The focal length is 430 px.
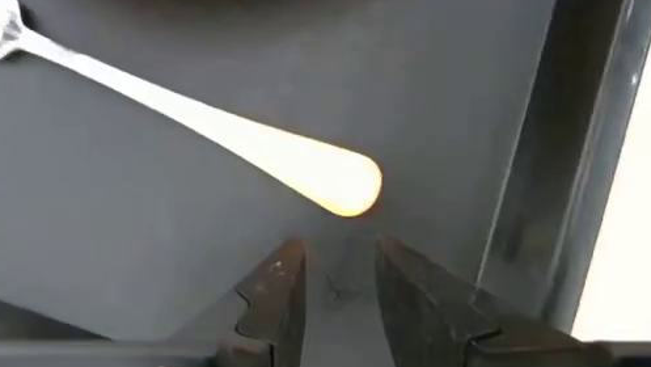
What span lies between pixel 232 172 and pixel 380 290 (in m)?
0.071

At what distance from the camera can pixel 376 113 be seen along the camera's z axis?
14.7 cm

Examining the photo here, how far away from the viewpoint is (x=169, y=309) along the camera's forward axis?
0.145 meters

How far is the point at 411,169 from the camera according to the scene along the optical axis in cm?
14.5

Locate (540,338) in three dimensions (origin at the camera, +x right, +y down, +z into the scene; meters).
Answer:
(0.030, 0.021, 0.059)

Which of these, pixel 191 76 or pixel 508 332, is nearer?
pixel 508 332

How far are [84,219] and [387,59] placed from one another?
0.122 m

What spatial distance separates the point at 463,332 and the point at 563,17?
124mm

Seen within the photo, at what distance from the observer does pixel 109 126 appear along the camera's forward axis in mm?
151

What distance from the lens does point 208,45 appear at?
151 mm

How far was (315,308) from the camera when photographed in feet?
0.470

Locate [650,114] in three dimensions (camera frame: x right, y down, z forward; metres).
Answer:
(0.108, -0.023, 0.145)

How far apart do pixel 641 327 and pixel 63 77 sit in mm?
219

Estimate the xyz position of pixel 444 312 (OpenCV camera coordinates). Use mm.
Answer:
(19, 20, 68)

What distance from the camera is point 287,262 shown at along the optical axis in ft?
0.288

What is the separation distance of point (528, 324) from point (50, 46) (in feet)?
0.569

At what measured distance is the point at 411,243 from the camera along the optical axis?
0.143 meters

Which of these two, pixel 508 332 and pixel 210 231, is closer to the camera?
pixel 508 332

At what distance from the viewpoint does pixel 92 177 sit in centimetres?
15.0

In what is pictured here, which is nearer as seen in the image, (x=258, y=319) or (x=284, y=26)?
(x=258, y=319)

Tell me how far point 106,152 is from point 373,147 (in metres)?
0.096
